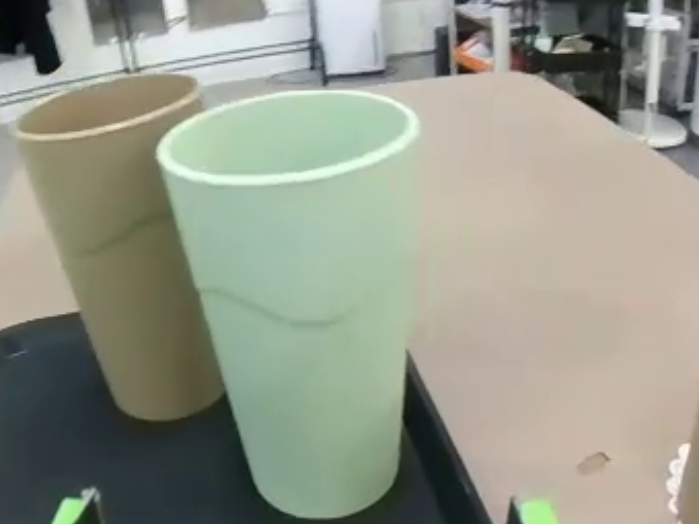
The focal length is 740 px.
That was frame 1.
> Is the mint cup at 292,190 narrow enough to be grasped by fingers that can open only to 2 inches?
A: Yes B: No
B
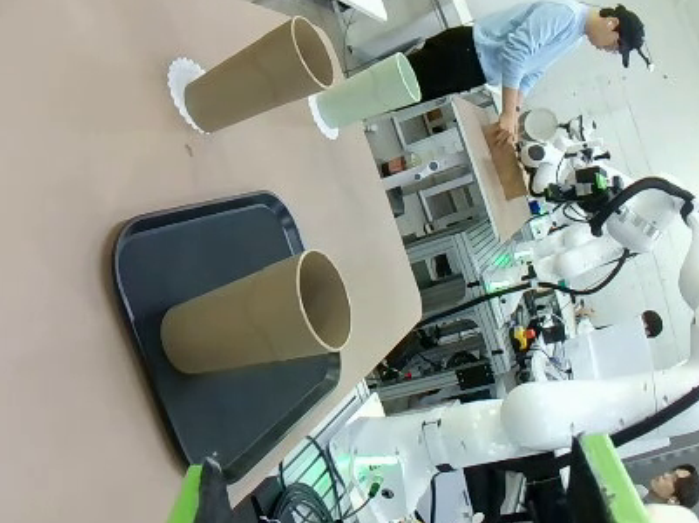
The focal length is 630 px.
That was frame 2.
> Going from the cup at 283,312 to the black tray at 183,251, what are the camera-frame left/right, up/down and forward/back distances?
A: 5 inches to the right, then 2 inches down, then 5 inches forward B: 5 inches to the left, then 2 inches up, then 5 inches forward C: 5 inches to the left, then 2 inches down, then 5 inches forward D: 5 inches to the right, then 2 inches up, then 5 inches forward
B
